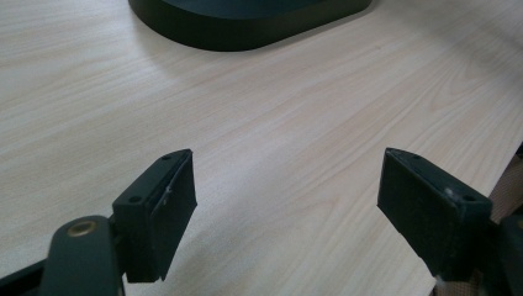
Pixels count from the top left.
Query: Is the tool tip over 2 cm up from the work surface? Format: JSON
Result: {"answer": true}
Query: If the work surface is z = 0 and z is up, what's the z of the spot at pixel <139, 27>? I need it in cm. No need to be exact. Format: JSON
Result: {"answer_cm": 0}
